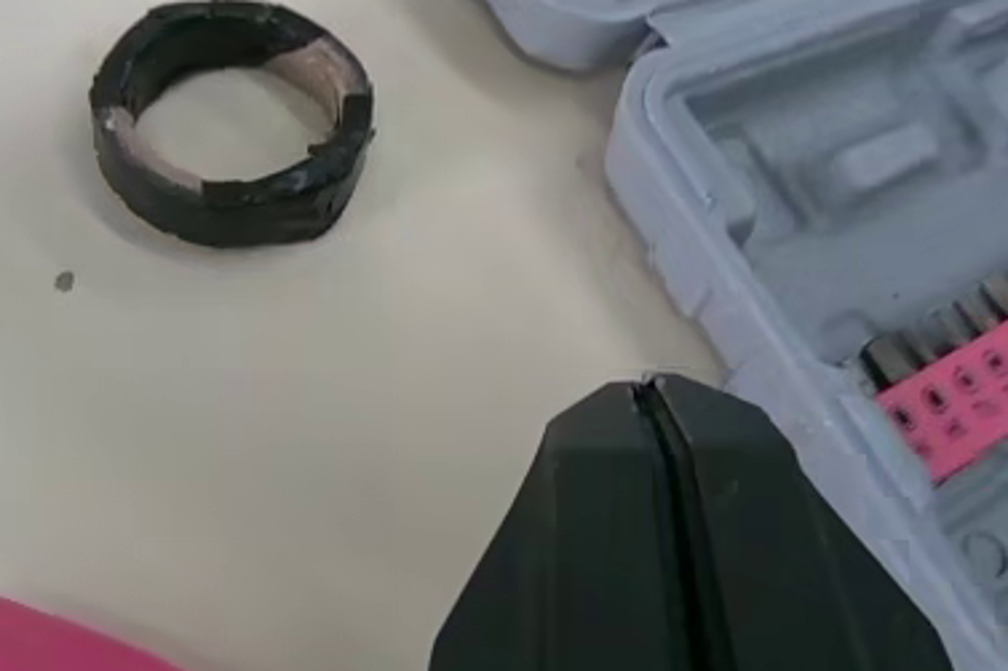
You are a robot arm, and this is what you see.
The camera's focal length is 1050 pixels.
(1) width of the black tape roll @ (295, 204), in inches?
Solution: approximately 1.7 inches
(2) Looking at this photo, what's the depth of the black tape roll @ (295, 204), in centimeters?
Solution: approximately 16.5 centimeters
